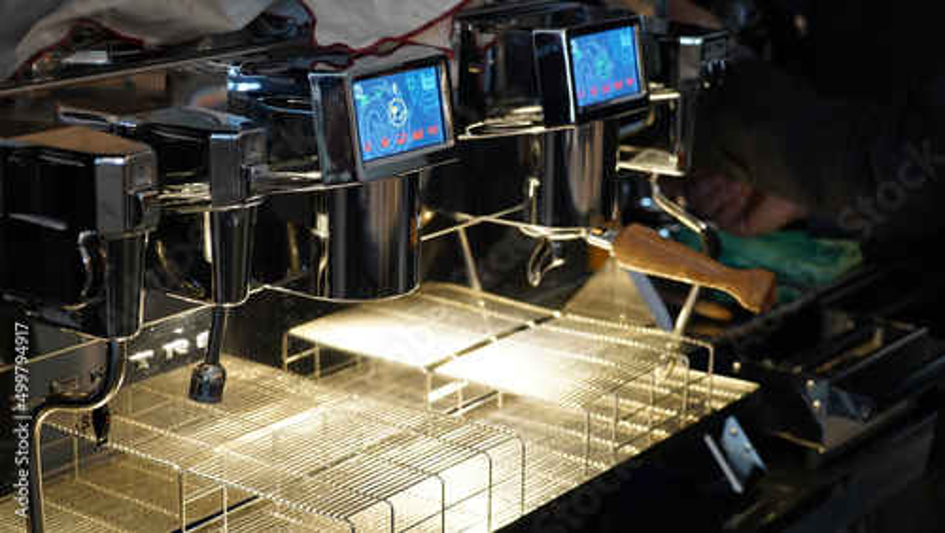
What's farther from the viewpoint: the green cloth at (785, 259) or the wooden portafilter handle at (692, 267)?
The green cloth, I'd say.
